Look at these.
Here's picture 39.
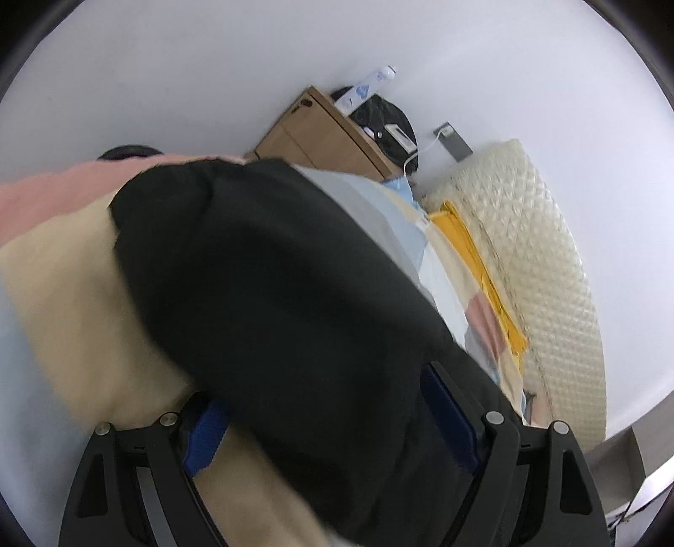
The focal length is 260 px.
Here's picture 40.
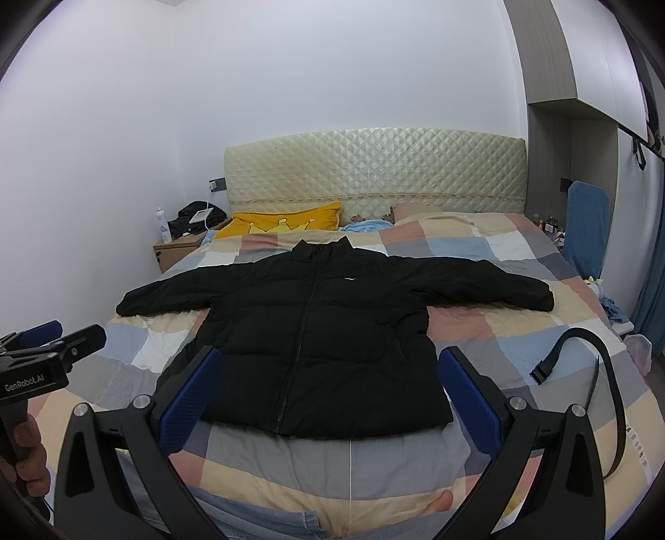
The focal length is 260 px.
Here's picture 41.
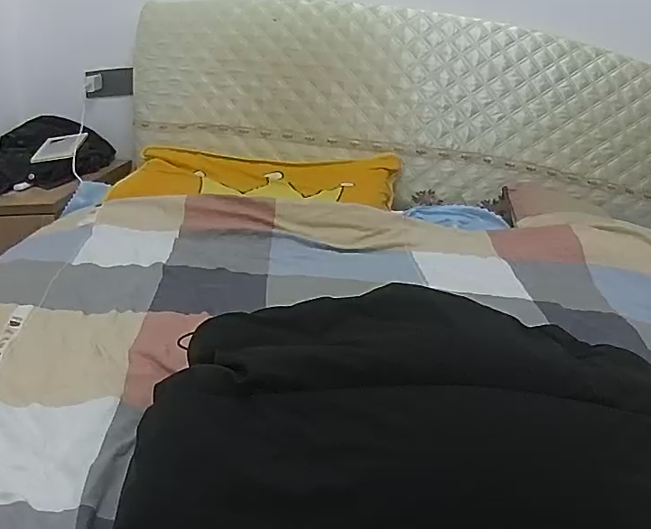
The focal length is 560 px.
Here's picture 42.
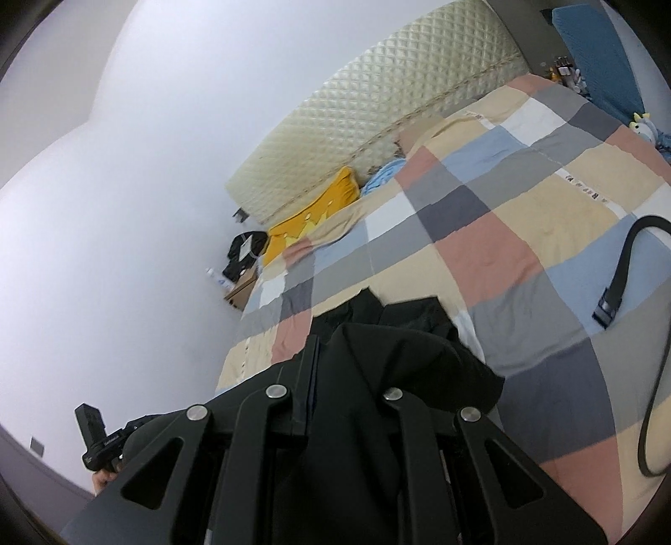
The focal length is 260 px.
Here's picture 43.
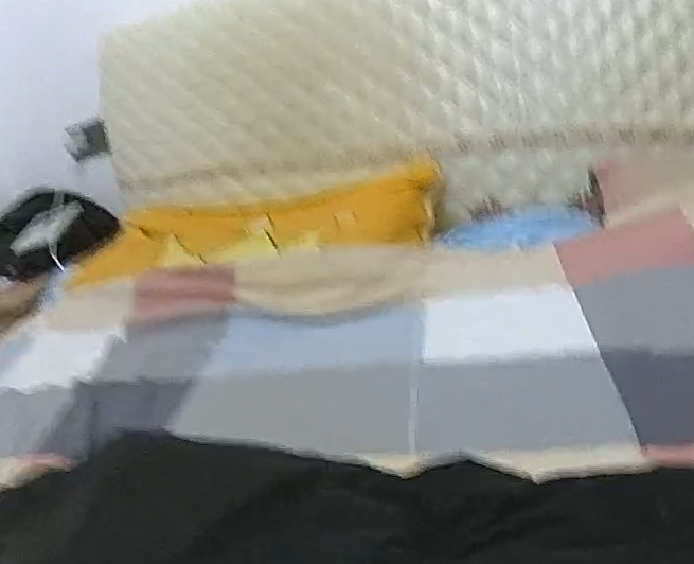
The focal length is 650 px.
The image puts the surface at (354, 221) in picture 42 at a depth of 37 in.
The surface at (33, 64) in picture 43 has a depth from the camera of 56 in.
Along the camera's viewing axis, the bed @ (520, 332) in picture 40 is 20 in out.
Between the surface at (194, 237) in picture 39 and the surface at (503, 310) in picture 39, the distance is 37 in.
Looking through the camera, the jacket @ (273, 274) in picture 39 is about 4 in away.
